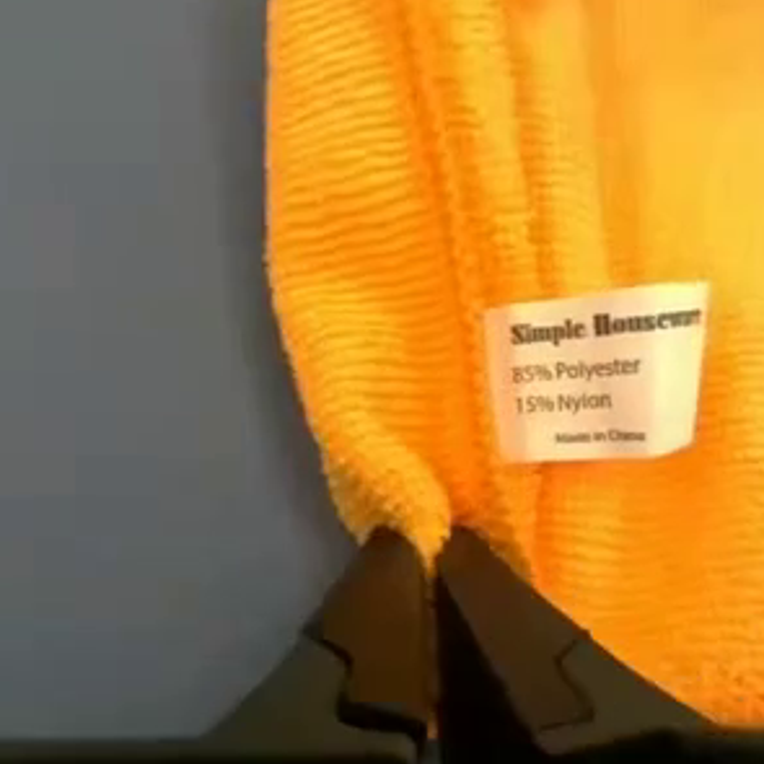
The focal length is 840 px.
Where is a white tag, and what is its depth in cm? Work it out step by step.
Location: (604, 379)
Opposite edges: (490, 381), (700, 368)
Size in pixels = √((700 − 490)² + (381 − 368)²) = 210 px
Actual size ≈ 2.6 cm
Distance = focal length × actual size ÷ size in pixels = 840 × 2.6 ÷ 210 = 10.4 cm
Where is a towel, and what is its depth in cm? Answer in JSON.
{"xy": [739, 190], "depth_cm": 11.8}
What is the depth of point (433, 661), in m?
0.09
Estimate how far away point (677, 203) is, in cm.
11.8
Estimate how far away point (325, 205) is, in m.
0.12
